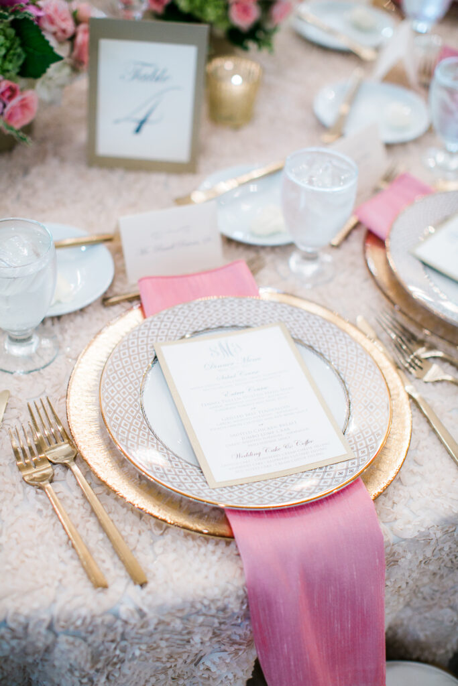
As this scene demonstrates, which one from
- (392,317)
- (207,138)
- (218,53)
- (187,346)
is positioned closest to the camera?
(187,346)

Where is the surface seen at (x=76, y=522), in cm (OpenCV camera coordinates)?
(-15, 18, 54)

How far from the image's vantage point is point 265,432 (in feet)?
1.84

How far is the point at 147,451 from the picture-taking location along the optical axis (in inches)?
20.7

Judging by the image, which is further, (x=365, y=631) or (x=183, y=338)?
(x=183, y=338)

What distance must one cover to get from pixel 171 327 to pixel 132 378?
0.09 meters

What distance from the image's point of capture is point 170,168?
1009mm

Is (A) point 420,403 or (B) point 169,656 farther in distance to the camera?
(A) point 420,403

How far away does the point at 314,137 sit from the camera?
1.15 meters

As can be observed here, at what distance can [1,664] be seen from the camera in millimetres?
524

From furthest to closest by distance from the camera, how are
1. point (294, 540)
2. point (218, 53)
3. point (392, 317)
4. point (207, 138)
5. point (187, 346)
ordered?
point (218, 53) → point (207, 138) → point (392, 317) → point (187, 346) → point (294, 540)

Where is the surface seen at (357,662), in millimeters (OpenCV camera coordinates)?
(124, 307, 531)

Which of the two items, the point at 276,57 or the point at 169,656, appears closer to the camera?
the point at 169,656

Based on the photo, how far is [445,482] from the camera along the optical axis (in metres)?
0.62

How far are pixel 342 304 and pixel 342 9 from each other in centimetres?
117

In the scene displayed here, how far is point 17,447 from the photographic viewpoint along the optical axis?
0.58m

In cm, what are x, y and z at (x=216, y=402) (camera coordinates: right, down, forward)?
(-1, 6, 58)

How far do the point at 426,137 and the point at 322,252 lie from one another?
19.4 inches

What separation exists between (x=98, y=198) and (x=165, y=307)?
342 mm

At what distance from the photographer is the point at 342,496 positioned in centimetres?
53

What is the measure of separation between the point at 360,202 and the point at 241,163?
0.78 ft

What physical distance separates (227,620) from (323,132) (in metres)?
0.97

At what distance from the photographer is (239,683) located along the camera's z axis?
0.62 metres
